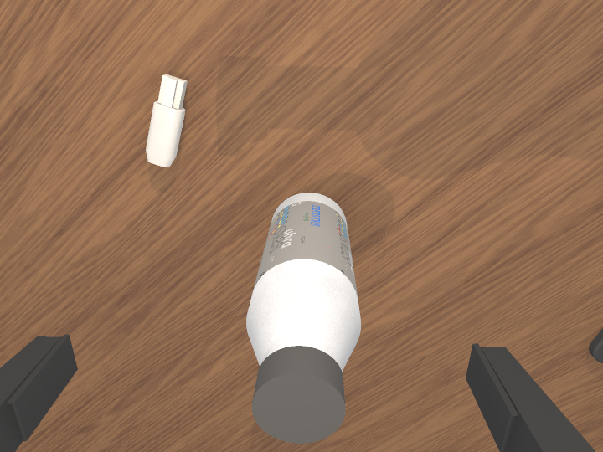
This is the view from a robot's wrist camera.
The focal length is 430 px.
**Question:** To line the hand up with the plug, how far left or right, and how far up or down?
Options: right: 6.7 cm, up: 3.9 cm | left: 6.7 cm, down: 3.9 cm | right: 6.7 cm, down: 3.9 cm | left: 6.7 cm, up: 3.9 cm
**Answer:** left: 6.7 cm, up: 3.9 cm

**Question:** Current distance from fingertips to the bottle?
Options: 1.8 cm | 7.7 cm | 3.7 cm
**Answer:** 3.7 cm

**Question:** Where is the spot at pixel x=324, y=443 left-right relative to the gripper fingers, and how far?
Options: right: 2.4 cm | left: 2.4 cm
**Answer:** right: 2.4 cm

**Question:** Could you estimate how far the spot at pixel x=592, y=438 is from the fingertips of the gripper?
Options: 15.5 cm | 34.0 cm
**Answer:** 34.0 cm

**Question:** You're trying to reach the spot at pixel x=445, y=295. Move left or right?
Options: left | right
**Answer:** right

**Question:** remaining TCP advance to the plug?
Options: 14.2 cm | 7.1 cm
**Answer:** 14.2 cm

